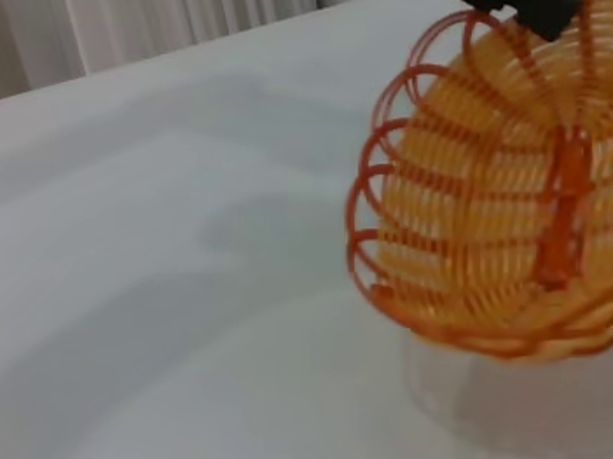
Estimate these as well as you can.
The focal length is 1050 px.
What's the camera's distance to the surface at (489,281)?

About 37.1 cm.

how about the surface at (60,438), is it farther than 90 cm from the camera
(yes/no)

No.

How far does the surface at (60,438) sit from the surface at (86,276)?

About 12.5 cm.

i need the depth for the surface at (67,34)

About 192.0 cm.

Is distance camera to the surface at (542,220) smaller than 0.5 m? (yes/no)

Yes.

